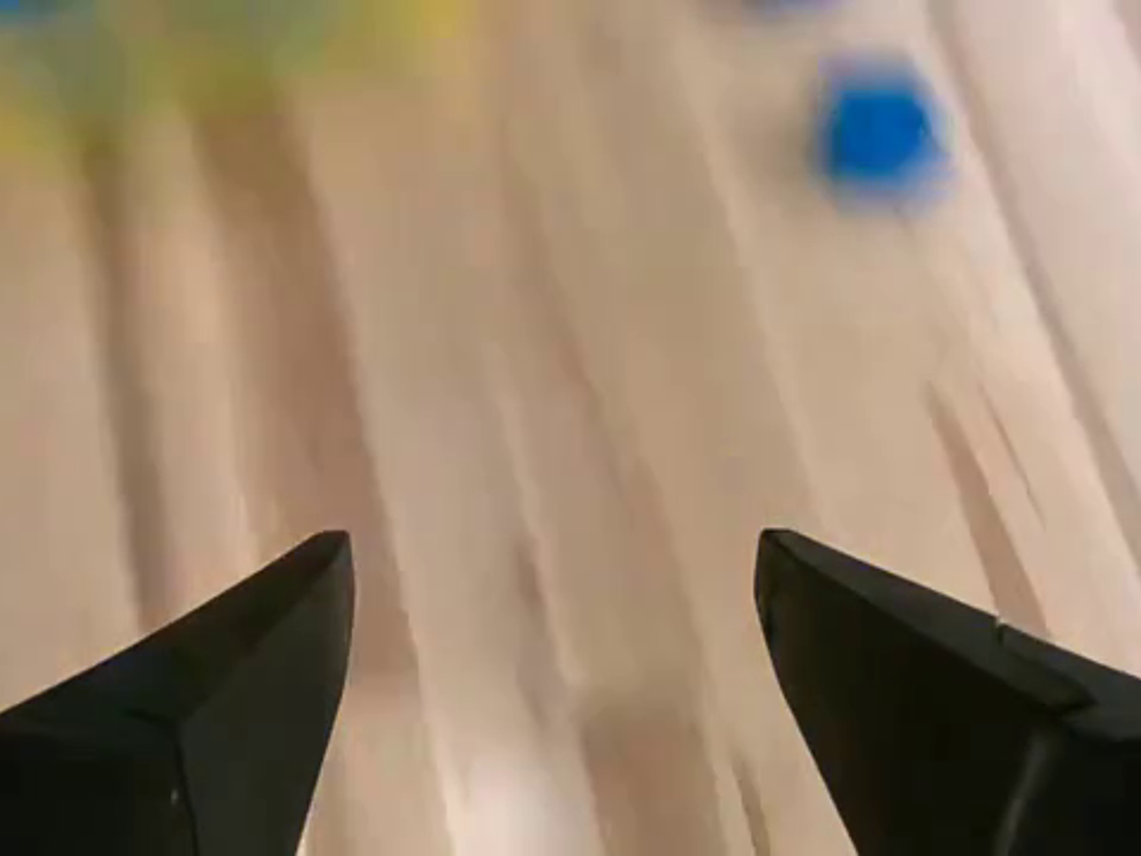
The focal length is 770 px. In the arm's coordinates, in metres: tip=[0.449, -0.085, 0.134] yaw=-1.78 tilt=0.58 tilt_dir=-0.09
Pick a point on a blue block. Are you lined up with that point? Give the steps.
Blue block: at (880, 146)
Going straight down, the gripper lands at: (557, 583)
Gap right in the image ~ 0.107 m
Gap up in the image ~ 0.138 m
Image right, in the arm's axes = (cos(yaw), sin(yaw)) = (cos(-1.78), sin(-1.78)) = (-0.208, -0.978)
Image up, in the arm's axes = (-sin(yaw), cos(yaw)) = (0.978, -0.208)
Move = gap right * image right + gap up * image up = 0.107 * (-0.208, -0.978) + 0.138 * (0.978, -0.208) = (0.113, -0.133) m
Target = tip + move = (0.449, -0.085) + (0.113, -0.133) = (0.562, -0.218) m
Length of the move = sqrt(0.113**2 + (-0.133)**2) = 0.175 m
Lined up (within 0.02 m)? 0.175 >= 0.02, so no
